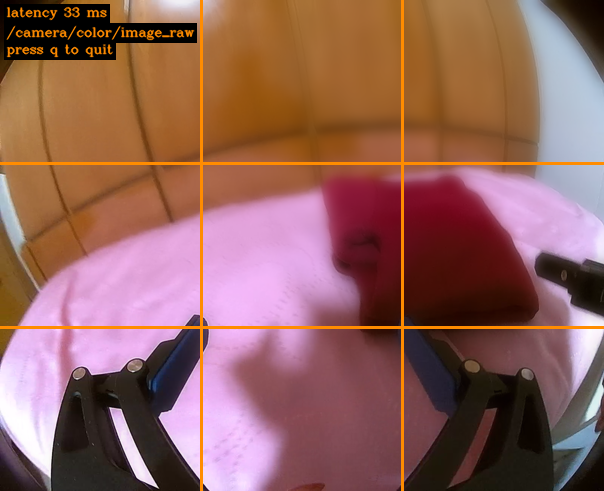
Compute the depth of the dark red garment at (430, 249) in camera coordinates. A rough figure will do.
Roughly 0.19 m.
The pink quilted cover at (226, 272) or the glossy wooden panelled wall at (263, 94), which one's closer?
The pink quilted cover.
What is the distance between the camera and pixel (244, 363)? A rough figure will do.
Roughly 0.19 m.
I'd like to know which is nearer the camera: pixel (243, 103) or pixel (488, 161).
Pixel (243, 103).
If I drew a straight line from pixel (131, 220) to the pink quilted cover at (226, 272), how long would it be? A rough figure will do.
Roughly 0.41 m.
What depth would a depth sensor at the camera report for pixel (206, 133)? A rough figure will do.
Roughly 0.43 m.
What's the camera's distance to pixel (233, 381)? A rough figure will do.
Roughly 0.17 m.
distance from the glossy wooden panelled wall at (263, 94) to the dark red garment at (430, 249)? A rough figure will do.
Roughly 0.45 m.
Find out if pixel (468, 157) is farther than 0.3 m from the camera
Yes.
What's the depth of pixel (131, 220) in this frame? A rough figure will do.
Roughly 0.49 m.
